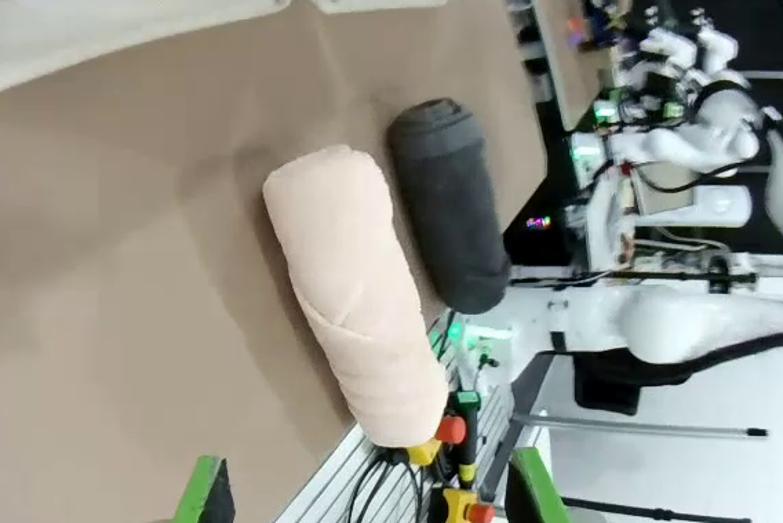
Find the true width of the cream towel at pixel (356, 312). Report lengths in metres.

My estimate is 0.077 metres.

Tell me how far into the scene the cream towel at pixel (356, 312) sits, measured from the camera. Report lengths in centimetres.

Estimated at 31.4 centimetres.

